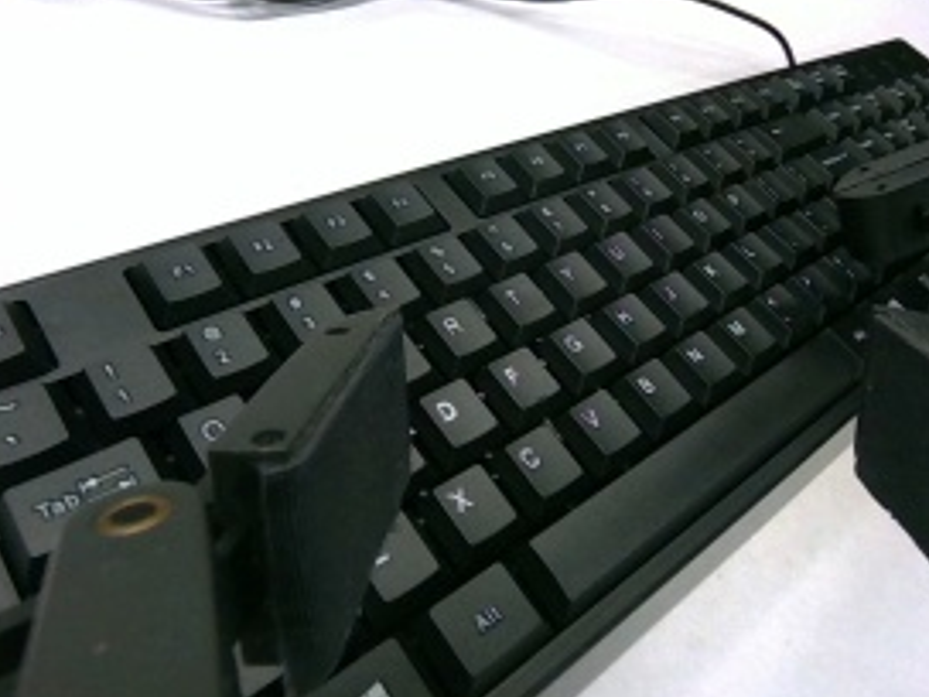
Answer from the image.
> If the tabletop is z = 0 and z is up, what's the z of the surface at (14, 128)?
Relative to the tabletop, the height of the surface at (14, 128) is 0.0 cm.
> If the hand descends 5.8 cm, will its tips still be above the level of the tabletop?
yes
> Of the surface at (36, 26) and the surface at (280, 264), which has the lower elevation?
The one that's lower is the surface at (36, 26).
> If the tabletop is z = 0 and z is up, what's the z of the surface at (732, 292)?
The surface at (732, 292) is 2.1 cm above the tabletop.
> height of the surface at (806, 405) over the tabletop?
Relative to the tabletop, the height of the surface at (806, 405) is 1.8 cm.
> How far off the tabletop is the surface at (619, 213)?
Relative to the tabletop, the height of the surface at (619, 213) is 2.3 cm.
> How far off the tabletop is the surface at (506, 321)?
The surface at (506, 321) is 2.1 cm above the tabletop.
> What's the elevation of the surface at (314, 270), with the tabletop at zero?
Measured up from the tabletop, the surface at (314, 270) is at 1.9 cm.
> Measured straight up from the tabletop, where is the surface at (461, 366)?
The surface at (461, 366) is 2.0 cm above the tabletop.
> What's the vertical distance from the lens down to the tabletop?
The camera is 16.0 cm above the tabletop.
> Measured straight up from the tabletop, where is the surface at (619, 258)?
Relative to the tabletop, the height of the surface at (619, 258) is 2.2 cm.
